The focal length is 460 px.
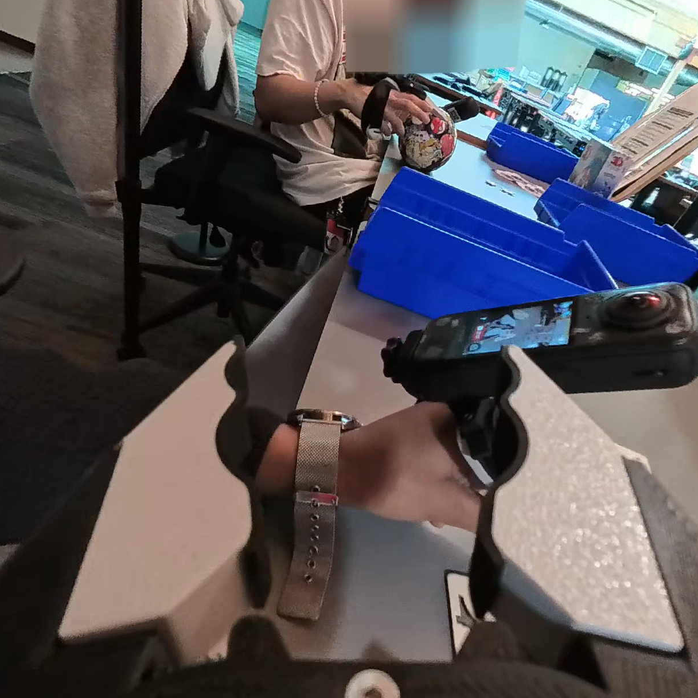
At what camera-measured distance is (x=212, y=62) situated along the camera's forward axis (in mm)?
1232

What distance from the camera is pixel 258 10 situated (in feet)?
16.665

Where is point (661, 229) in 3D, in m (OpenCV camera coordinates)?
(0.706, -0.260, 1.021)

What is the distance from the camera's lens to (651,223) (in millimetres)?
1019

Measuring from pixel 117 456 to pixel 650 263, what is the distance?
102.9 cm

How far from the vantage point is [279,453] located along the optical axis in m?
0.256

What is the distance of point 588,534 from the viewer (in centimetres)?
6.9

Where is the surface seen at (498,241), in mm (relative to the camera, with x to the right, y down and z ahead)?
(219, -150, 669)

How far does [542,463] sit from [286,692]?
0.058 meters

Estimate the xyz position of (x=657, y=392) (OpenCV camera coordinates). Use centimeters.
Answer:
(39.9, 5.9, 56.9)

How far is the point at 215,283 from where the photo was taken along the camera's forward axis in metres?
1.464

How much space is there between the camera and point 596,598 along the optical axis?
0.060 m

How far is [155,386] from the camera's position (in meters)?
0.254

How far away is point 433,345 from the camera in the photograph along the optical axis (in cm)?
21.4

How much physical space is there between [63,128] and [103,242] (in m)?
0.903

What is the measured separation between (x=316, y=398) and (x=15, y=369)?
0.195m
